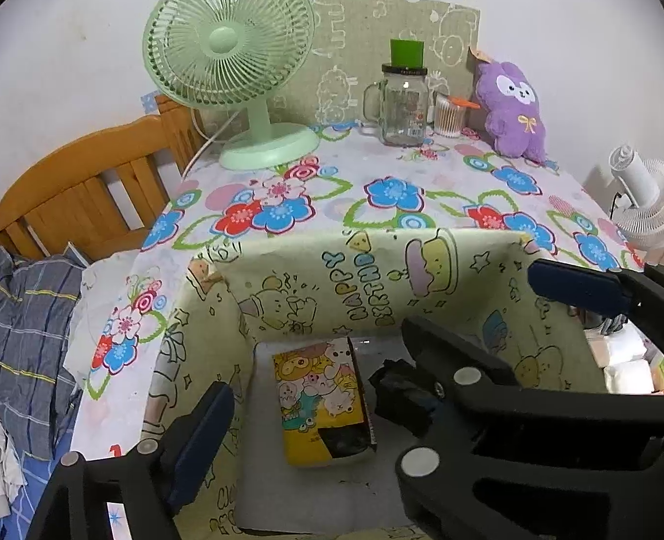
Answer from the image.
[INFO] the colourful cartoon packet seen at <324, 397> ↔ pixel <289, 340> distance: 5.8 cm
[INFO] point-to-point distance pixel <276, 232>–pixel <304, 475>: 24.1 cm
[INFO] depth at pixel <420, 88>: 39.7 cm
[INFO] spatial distance pixel <552, 268> to pixel <137, 303>: 34.2 cm
[INFO] measured depth of the colourful cartoon packet seen at <324, 397>: 15.7 cm
[INFO] closest to lens, pixel <304, 475> or pixel <289, 340>: Pixel <304, 475>
[INFO] how much farther pixel <328, 282> is than pixel <552, 268>: 5.3 cm
[INFO] viewer distance to pixel <137, 303>: 26.4 cm
